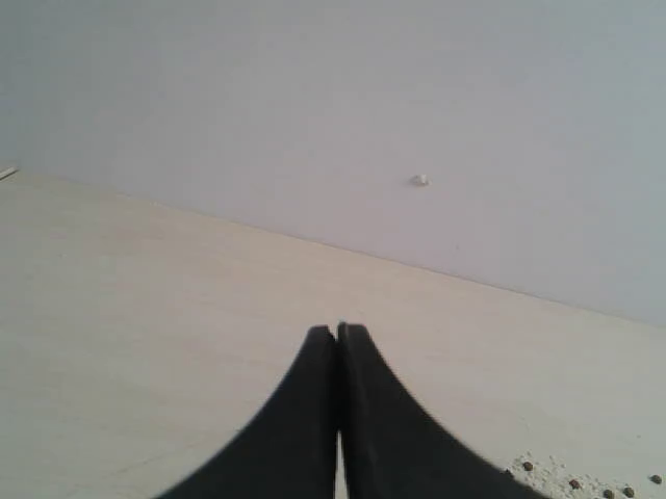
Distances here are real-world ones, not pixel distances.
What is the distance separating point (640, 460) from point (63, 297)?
1.790 feet

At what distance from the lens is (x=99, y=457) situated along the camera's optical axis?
0.333 metres

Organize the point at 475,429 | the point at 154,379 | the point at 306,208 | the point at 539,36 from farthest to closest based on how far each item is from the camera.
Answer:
the point at 306,208, the point at 539,36, the point at 475,429, the point at 154,379

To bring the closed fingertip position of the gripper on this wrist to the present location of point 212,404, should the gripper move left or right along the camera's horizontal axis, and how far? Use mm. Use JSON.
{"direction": "left", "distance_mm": 93}

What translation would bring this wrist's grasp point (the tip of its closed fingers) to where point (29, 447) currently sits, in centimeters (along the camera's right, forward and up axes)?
(-19.2, 20.7, -10.8)

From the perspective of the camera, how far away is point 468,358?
0.552 meters

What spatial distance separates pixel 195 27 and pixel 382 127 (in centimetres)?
25.0

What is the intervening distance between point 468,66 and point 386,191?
0.184 m

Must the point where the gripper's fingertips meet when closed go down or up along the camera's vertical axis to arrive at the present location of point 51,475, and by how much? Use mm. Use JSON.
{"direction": "down", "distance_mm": 120}

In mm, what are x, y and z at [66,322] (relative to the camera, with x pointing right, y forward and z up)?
(-225, 438, -82)

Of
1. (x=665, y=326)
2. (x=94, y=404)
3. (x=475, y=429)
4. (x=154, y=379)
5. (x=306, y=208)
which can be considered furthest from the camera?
(x=665, y=326)

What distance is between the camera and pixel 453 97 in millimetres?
632

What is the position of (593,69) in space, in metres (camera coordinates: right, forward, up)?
(0.314, 0.619, 0.188)

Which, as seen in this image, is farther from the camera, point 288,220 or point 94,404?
point 288,220

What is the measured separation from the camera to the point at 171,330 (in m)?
0.464

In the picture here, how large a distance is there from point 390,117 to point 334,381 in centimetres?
57.7

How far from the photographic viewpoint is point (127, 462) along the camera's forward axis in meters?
0.336

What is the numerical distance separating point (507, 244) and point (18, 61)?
660 millimetres

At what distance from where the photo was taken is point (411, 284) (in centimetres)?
67.6

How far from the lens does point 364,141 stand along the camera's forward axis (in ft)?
2.147

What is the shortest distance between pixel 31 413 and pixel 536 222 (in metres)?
0.614

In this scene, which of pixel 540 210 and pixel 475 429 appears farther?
pixel 540 210

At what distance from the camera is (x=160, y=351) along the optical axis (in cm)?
43.6

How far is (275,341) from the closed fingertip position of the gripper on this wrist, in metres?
0.381

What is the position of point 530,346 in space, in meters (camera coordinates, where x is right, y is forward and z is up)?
(0.236, 0.611, -0.143)

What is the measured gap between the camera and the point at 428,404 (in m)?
0.465

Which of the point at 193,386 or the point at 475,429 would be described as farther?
the point at 475,429
